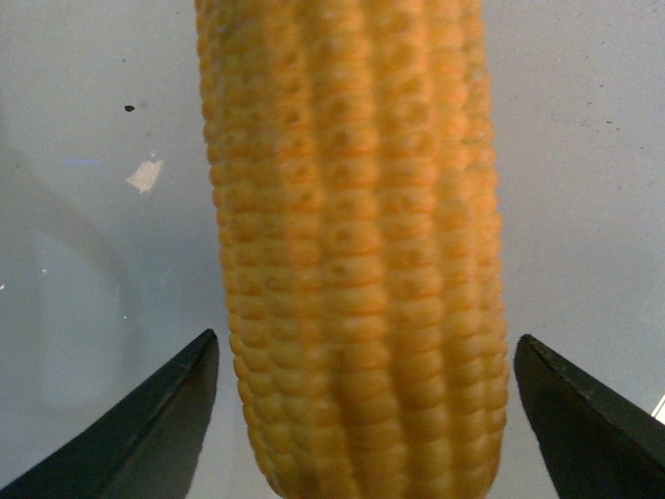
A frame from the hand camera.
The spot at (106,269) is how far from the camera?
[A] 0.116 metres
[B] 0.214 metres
A
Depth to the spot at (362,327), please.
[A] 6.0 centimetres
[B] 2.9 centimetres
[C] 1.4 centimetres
A
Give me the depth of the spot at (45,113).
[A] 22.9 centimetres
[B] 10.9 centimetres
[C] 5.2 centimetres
B
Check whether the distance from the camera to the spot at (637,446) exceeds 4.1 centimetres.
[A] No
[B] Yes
B
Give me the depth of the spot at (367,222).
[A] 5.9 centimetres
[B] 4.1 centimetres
A
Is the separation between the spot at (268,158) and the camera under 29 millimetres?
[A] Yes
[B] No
B
